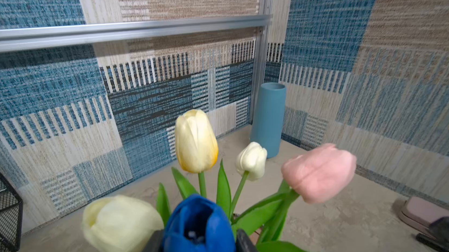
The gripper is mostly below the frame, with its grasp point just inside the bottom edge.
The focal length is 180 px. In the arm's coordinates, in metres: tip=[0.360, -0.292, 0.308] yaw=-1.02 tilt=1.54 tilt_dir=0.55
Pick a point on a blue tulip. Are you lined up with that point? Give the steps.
Blue tulip: pixel (198, 248)
Going straight down, the gripper lands at: (197, 240)
Error right in the image ≈ 0.002 m
Error up in the image ≈ -0.016 m
Image right, in the arm's axes = (cos(yaw), sin(yaw)) = (cos(-1.02), sin(-1.02)) = (0.523, -0.852)
Image up, in the arm's axes = (-sin(yaw), cos(yaw)) = (0.852, 0.523)
Move = error right · image right + error up · image up = 0.002 · (0.523, -0.852) + (-0.016) · (0.852, 0.523) = (-0.013, -0.010) m
New position = tip + move = (0.360, -0.292) + (-0.013, -0.010) = (0.347, -0.302) m
Distance to move = √((-0.013)² + (-0.010)²) = 0.016 m
Lined up (within 0.02 m)? 0.016 < 0.02, so yes
